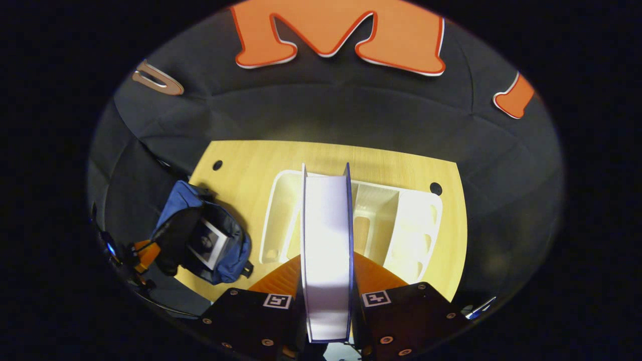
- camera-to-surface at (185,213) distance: 328 millimeters.
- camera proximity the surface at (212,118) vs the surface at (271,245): The surface at (271,245).
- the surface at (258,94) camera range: 307 millimeters.
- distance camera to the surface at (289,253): 430 millimeters.
